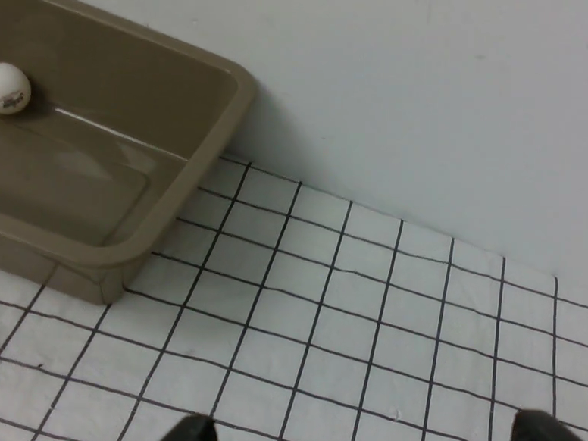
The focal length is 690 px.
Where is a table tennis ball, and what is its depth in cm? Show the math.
Position in the image: (4, 88)
Edges: (3, 63), (3, 113)
Span in pixels = 113 - 63 = 50 px
Real span ≈ 4.0 cm
Depth = focal length * real span / span in pixels = 690 * 4.0 / 50 = 55.2 cm
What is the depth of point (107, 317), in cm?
48.9
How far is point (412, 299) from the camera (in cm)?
56.2
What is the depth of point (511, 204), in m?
0.57
